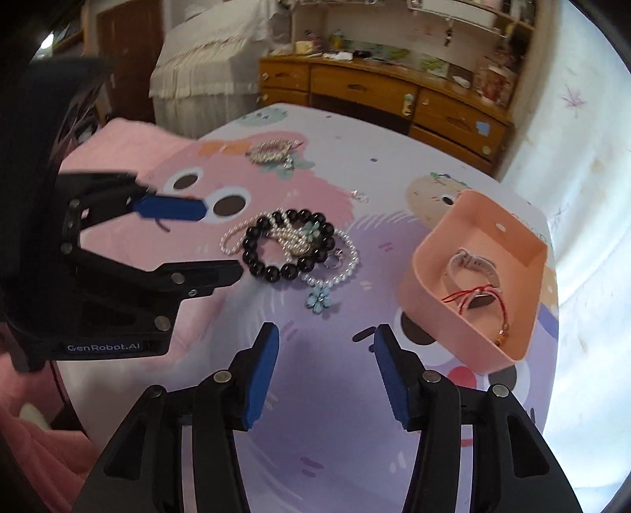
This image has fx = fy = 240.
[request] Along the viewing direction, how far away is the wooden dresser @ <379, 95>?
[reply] About 765 mm.
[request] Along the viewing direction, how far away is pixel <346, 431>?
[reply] About 151 mm.
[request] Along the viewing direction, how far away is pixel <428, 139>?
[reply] About 782 mm.
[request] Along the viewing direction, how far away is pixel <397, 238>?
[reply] About 259 mm.
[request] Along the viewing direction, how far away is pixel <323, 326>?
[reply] About 200 mm.
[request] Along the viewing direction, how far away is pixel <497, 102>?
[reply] About 639 mm.
